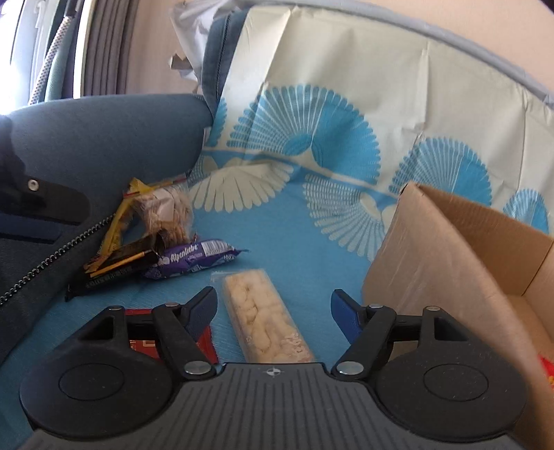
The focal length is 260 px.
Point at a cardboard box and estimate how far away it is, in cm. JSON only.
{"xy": [453, 253], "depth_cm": 11.7}
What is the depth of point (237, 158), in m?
0.418
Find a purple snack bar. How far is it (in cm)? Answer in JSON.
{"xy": [187, 258], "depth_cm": 24.3}
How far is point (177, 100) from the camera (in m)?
0.396
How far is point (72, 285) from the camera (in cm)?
18.5
